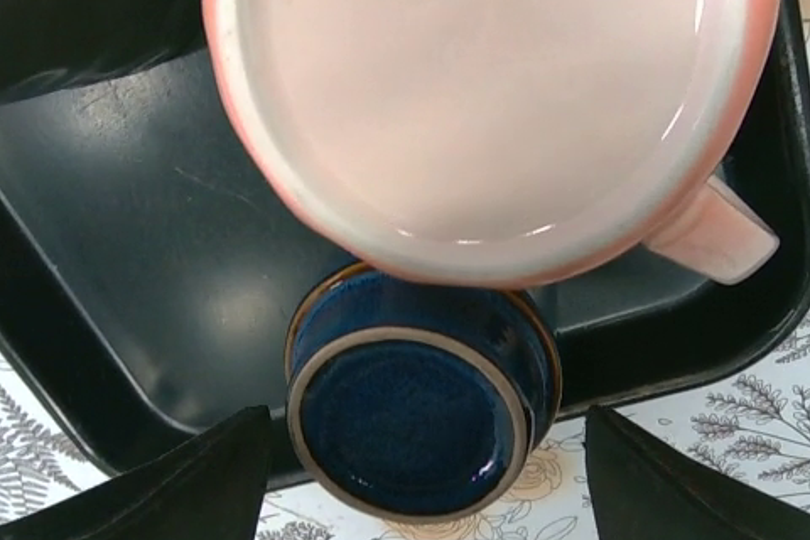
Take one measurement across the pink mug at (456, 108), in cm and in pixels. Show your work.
True span ~ 7.5 cm
Edge pixels: (225, 108), (746, 108)
Apparent span = 746 - 225 = 521 px
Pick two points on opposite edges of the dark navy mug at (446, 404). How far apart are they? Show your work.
True span ~ 5.7 cm
Edge pixels: (287, 375), (551, 423)
Apparent span = sqrt((551 - 287)**2 + (423 - 375)**2) = 268 px
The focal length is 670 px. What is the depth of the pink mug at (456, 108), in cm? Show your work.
Depth = focal length * true span / apparent span = 670 * 7.5 / 521 = 9.6 cm
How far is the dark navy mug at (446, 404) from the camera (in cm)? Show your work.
Depth = focal length * true span / apparent span = 670 * 5.7 / 268 = 14.2 cm
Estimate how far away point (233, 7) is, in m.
0.091
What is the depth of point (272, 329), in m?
0.222
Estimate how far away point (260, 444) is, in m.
0.142
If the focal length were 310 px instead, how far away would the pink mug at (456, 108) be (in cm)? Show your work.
Depth = focal length * true span / apparent span = 310 * 7.5 / 521 = 4.5 cm
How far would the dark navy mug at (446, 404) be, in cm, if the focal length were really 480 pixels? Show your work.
Depth = focal length * true span / apparent span = 480 * 5.7 / 268 = 10.2 cm
